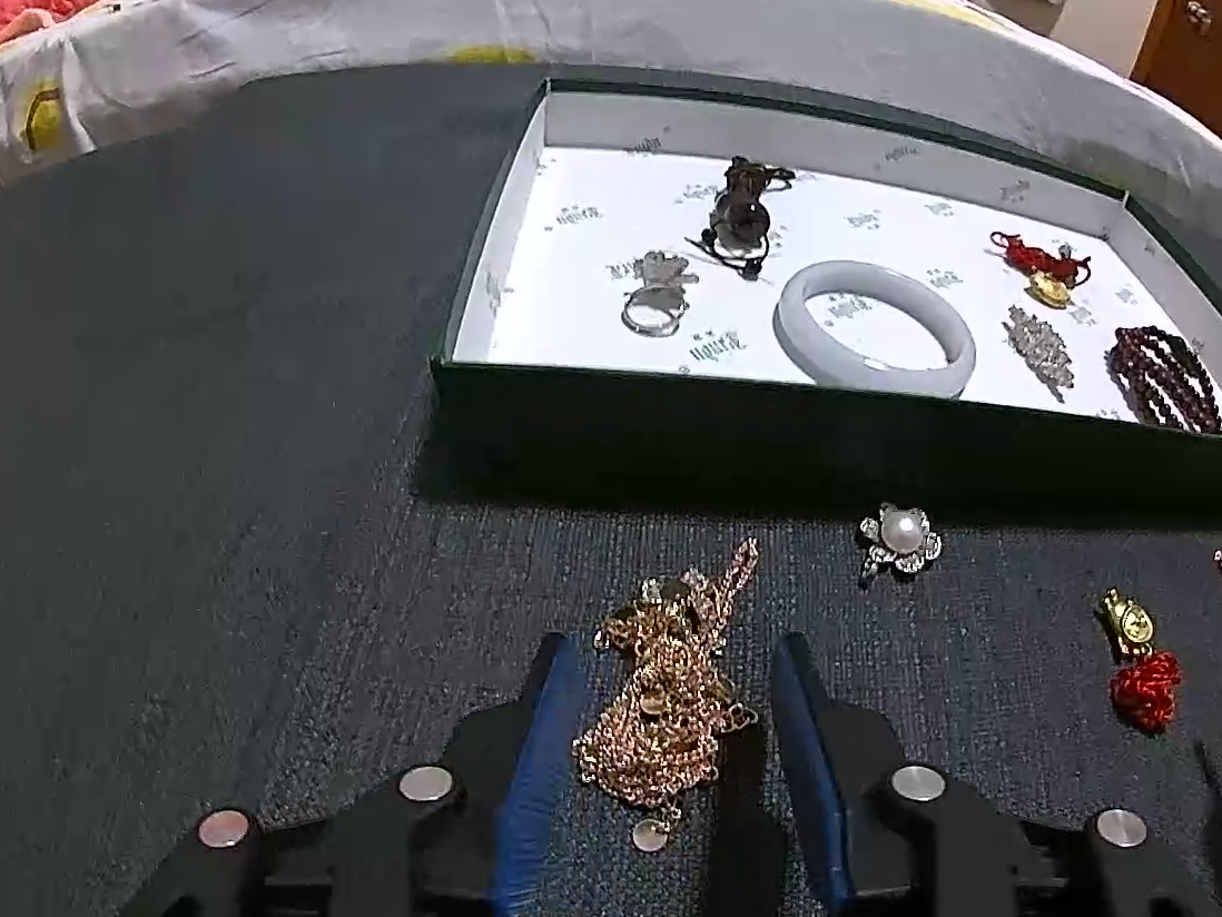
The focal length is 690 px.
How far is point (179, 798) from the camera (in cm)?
10.2
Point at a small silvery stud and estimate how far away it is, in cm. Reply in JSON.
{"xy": [899, 536], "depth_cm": 16.2}
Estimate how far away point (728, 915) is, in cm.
10.8
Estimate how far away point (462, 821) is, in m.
0.07
